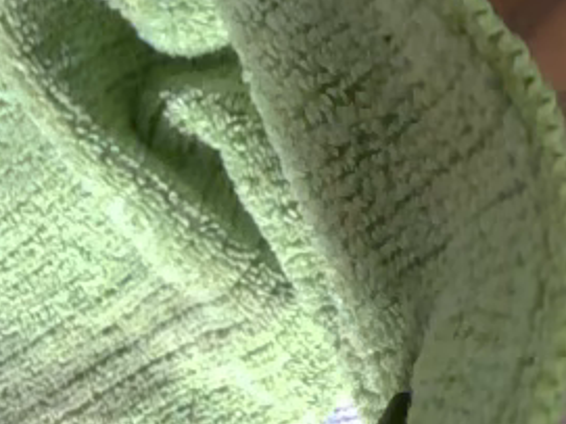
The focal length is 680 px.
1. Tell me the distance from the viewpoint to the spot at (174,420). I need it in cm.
roughly 19.2 cm
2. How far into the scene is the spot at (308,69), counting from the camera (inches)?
roughly 4.5 in
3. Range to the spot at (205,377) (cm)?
roughly 18.4 cm
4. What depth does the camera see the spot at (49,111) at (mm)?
roughly 156 mm
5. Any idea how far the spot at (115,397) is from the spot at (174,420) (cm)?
roughly 1.6 cm
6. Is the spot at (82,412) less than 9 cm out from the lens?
nope
